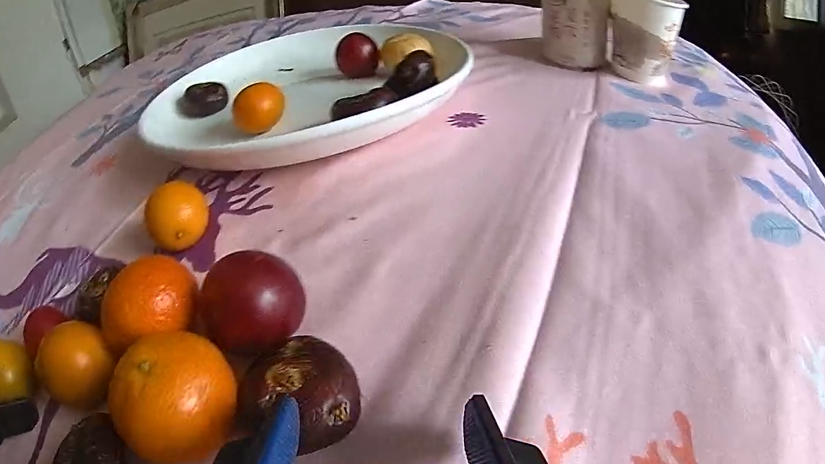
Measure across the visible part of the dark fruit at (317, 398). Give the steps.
Real size ≈ 4.1 cm
Edge pixels: (242, 373), (361, 413)
Size in pixels = √((361 - 242)² + (413 - 373)²) = 126 px
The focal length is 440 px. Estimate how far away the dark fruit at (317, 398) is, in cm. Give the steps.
Depth = focal length · real size / size in pixels = 440 · 4.1 / 126 = 14.3 cm
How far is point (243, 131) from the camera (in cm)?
28.4
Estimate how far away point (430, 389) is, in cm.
14.5
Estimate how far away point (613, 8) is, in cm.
27.2
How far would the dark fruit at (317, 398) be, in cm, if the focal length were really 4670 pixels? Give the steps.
Depth = focal length · real size / size in pixels = 4670 · 4.1 / 126 = 152.0 cm
